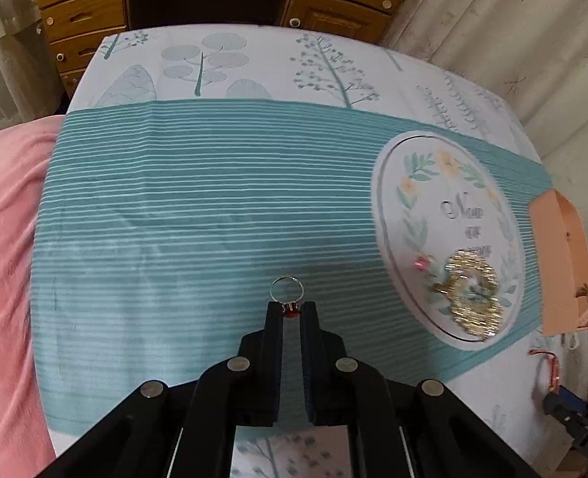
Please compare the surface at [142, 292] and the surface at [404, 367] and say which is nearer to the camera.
The surface at [142, 292]

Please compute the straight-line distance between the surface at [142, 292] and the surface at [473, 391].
Approx. 0.247 m

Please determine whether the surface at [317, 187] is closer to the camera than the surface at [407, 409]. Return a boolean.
False

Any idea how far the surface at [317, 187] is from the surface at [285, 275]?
Approx. 0.064 m

